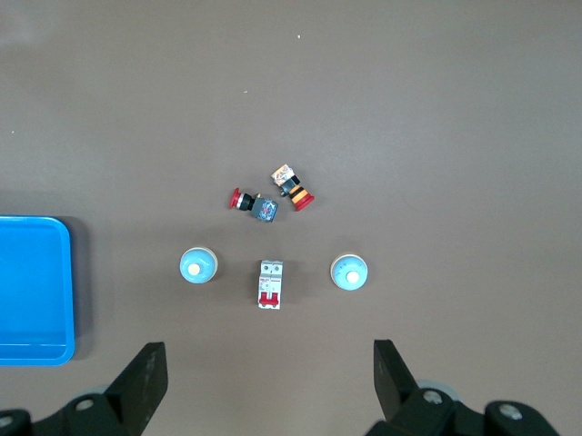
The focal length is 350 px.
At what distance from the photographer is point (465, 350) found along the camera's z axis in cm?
64.5

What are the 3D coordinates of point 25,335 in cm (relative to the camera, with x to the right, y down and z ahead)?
(-48.8, 21.2, 63.4)

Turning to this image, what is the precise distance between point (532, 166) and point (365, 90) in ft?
1.059

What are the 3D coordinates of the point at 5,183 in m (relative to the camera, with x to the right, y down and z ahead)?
(-0.501, -0.062, 0.608)

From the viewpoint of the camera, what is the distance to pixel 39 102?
59.4cm

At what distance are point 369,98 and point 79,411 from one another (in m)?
0.593

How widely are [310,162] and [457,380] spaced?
0.488m

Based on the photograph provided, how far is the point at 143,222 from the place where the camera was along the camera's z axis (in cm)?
61.7

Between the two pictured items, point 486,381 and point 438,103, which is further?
point 486,381

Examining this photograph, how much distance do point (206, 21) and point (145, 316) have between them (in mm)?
525

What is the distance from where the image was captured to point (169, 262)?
62.5cm

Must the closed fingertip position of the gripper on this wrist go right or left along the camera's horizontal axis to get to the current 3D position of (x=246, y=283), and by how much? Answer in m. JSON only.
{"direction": "left", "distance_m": 0.072}

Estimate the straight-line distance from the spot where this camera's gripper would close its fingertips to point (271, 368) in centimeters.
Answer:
53.0

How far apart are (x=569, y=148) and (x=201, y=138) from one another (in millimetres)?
639

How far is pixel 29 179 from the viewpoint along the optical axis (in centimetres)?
60.7

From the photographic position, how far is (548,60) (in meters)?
0.591

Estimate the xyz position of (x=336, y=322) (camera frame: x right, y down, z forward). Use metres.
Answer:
(0.078, 0.188, 0.639)

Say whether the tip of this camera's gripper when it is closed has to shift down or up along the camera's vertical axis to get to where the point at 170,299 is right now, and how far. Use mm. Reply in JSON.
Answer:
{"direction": "down", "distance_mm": 85}

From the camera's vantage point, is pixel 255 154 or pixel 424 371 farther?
pixel 424 371

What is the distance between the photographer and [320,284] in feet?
2.071

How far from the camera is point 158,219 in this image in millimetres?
617

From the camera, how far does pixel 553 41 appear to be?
0.588 metres

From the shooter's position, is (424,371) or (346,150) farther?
(424,371)

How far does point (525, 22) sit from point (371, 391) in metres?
0.701

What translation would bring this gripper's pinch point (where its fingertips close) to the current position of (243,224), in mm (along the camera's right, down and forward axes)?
(-76, -50, 455)
